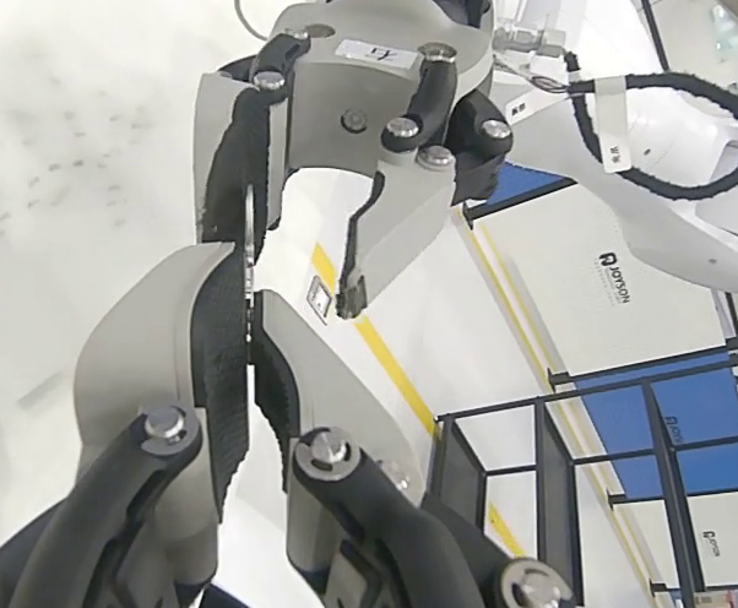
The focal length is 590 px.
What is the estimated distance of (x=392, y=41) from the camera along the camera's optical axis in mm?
186

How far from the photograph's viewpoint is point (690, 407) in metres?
4.618

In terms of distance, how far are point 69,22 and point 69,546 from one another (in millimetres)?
294

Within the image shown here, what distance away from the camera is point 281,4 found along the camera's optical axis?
1.777ft

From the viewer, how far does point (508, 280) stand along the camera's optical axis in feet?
14.081

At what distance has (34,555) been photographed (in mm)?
68

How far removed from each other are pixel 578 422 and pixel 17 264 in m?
5.268

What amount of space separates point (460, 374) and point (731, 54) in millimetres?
4489

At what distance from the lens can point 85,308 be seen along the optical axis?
0.246 m

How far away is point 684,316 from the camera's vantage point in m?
4.133

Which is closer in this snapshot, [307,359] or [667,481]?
[307,359]

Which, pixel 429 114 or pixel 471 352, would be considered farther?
pixel 471 352

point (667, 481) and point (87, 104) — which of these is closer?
point (87, 104)

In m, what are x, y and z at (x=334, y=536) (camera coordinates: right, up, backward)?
(-0.005, -0.034, -0.085)

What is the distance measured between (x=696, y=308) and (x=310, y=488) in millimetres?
4469

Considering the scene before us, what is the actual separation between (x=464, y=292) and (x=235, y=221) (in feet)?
11.534

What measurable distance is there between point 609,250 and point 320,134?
4019mm

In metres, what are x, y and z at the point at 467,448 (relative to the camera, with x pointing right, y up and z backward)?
(0.448, -0.662, -2.809)

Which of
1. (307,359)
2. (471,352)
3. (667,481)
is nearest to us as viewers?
(307,359)

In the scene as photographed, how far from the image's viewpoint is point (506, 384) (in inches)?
154.81

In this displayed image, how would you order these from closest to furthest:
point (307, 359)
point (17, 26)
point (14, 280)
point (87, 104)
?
point (307, 359)
point (14, 280)
point (17, 26)
point (87, 104)

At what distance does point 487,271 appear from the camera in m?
4.251

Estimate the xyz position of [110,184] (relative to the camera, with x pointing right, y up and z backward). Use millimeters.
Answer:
(-128, 60, -278)
